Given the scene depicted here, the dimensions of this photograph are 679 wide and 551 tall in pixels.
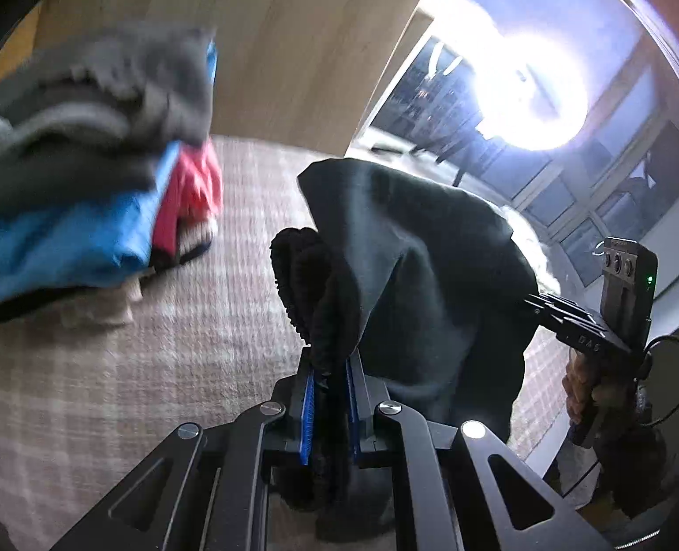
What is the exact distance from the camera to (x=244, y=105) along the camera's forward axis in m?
0.356

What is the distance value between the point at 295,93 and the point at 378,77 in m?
0.158

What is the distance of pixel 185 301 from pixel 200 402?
0.309 ft

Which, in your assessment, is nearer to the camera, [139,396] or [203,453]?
[203,453]

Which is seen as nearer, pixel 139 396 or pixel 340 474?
pixel 340 474

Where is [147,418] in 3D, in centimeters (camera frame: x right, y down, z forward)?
(-15.0, 11.2, 15.1)

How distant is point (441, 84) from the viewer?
1.780ft

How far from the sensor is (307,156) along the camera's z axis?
451 millimetres

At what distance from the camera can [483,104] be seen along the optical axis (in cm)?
48.8

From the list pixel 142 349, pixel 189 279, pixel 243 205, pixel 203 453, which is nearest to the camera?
pixel 203 453

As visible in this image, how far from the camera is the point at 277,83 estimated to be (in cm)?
34.8

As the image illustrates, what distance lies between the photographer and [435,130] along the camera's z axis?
68.1cm

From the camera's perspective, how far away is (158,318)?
200mm

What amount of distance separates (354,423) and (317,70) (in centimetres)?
47.8

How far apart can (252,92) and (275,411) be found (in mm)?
447

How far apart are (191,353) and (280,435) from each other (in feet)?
0.579

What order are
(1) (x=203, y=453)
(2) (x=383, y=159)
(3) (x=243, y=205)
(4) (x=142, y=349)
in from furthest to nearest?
(2) (x=383, y=159), (3) (x=243, y=205), (4) (x=142, y=349), (1) (x=203, y=453)

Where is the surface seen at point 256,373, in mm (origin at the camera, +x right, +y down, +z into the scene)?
(-73, 86, 220)

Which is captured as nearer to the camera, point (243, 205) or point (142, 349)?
point (142, 349)

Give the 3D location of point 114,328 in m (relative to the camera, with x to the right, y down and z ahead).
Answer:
(-0.195, 0.045, 0.172)

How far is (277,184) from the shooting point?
371 millimetres

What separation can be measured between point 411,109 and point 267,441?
29.98 inches

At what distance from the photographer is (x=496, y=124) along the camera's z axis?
0.515 m
